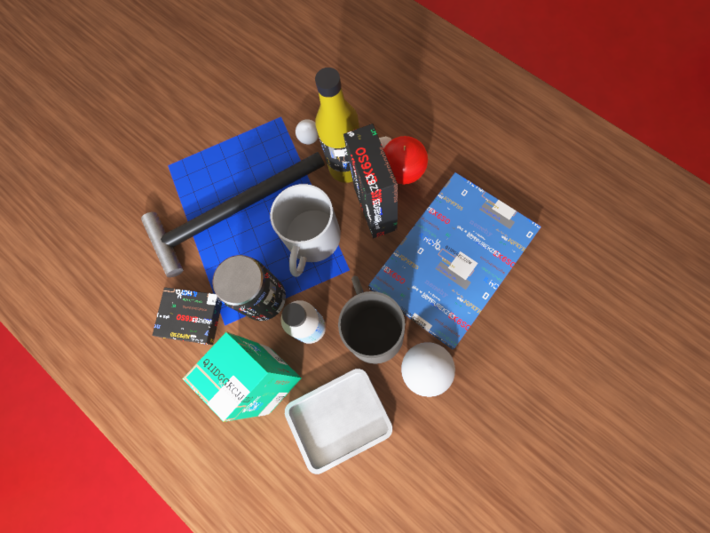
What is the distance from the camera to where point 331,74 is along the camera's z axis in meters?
0.58

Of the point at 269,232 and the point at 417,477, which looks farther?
the point at 269,232

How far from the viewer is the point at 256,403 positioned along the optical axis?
1.922 ft

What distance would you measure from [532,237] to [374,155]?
0.927ft

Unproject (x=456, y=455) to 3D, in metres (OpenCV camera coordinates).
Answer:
(0.142, 0.264, 0.670)

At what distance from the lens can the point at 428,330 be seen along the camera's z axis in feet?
2.35

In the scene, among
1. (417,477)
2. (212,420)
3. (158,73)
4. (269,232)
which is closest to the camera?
(417,477)

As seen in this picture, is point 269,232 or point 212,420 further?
point 269,232

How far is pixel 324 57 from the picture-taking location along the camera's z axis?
85.6cm

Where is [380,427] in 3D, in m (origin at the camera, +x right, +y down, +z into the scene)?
(0.036, 0.230, 0.685)

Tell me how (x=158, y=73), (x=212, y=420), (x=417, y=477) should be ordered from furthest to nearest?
(x=158, y=73), (x=212, y=420), (x=417, y=477)

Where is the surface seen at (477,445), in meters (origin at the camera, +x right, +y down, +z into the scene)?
(0.171, 0.250, 0.671)

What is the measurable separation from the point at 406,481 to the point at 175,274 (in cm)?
46.8

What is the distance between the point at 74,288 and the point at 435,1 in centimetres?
170.1

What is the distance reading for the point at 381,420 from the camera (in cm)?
68.7

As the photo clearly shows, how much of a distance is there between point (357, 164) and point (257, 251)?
0.831 ft

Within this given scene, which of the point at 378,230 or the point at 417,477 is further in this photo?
the point at 378,230

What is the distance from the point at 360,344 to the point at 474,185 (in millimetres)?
302

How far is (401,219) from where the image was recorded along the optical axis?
30.14 inches

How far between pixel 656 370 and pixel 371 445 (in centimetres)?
41.5

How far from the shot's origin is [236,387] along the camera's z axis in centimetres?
52.7

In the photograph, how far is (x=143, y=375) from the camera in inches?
28.98

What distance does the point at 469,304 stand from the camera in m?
0.70
